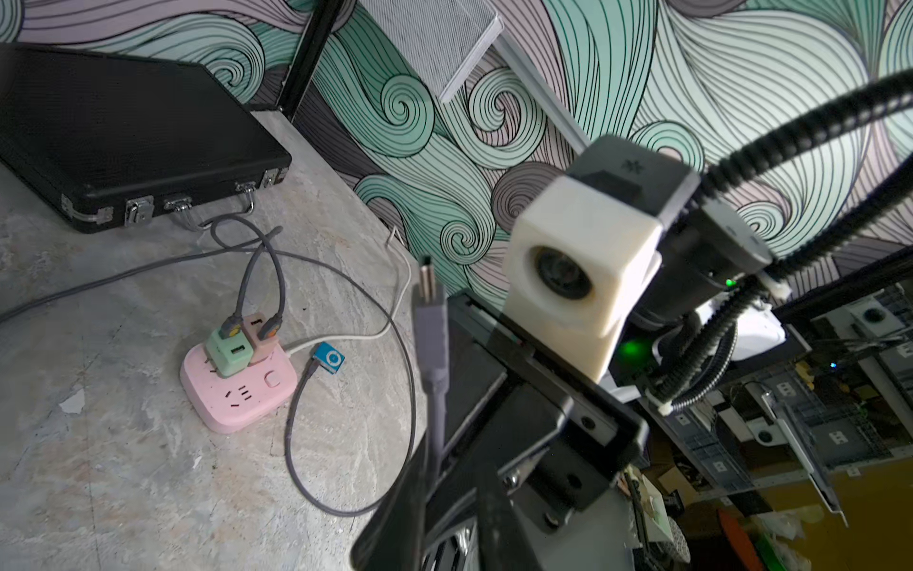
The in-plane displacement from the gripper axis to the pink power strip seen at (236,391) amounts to 23.4 centimeters left and 16.1 centimeters down.
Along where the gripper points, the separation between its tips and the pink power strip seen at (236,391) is 20.4 centimeters.
